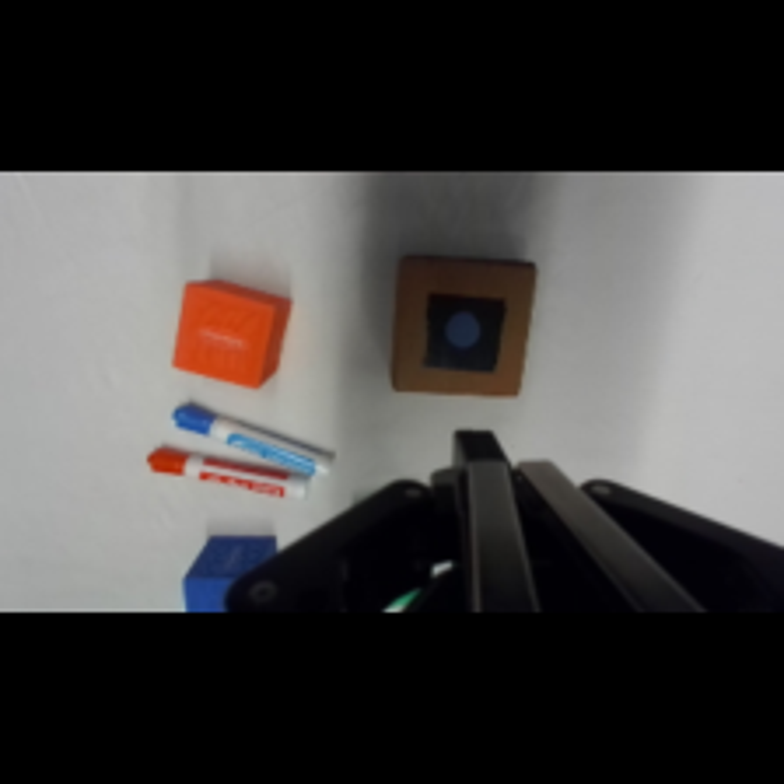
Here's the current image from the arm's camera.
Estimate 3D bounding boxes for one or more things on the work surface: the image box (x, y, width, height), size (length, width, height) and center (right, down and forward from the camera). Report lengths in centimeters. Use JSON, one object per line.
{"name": "orange cube", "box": [175, 280, 115, 108], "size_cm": [6.0, 6.0, 5.0], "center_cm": [-10.4, -4.2, 29.1]}

